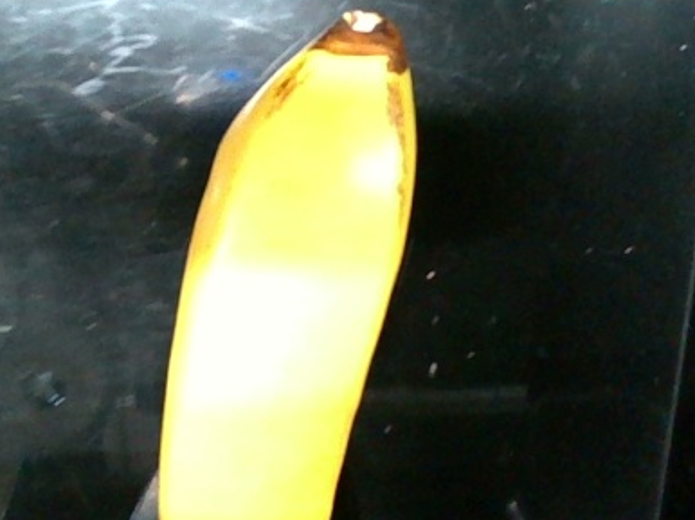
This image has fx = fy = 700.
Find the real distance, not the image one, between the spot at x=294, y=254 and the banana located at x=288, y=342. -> The distance from the spot at x=294, y=254 to the banana located at x=288, y=342 is 1.5 centimetres.
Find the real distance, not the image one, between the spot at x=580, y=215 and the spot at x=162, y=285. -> The distance from the spot at x=580, y=215 to the spot at x=162, y=285 is 9.3 centimetres.
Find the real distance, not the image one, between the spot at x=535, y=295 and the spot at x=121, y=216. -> The distance from the spot at x=535, y=295 to the spot at x=121, y=216 is 9.4 centimetres.
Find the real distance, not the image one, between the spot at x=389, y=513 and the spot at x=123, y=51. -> The distance from the spot at x=389, y=513 to the spot at x=123, y=51 is 12.6 centimetres.
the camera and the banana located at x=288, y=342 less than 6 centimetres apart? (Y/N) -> N
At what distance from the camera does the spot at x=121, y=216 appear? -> The z-distance from the camera to the spot at x=121, y=216 is 14.4 centimetres.
